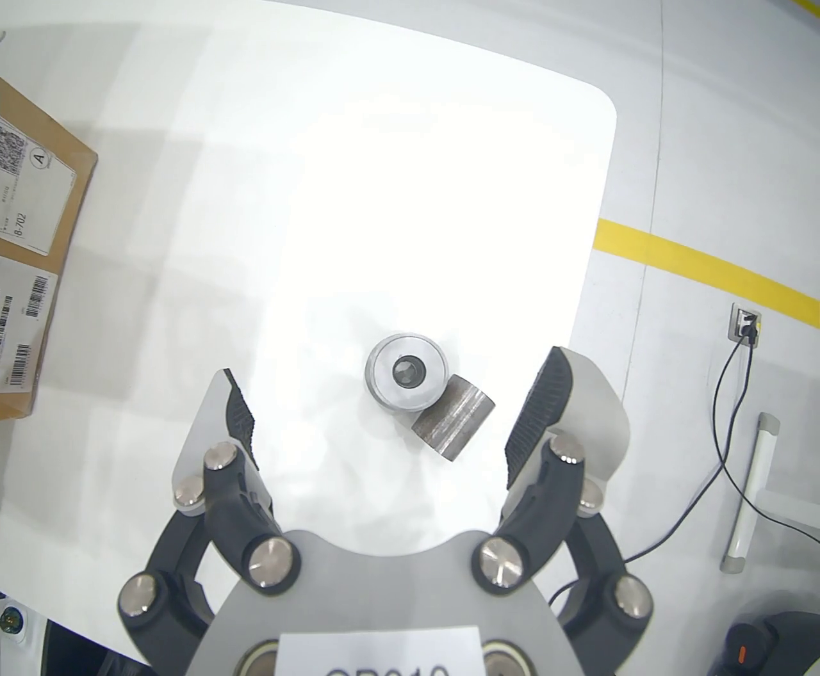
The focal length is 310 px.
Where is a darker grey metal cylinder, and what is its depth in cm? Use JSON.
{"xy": [453, 417], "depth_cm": 20.7}
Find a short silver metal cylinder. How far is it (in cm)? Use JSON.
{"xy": [405, 380], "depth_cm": 19.1}
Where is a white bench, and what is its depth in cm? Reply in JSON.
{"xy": [385, 159], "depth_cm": 25.3}
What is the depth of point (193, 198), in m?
0.250
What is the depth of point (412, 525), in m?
0.233
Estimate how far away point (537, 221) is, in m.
0.252
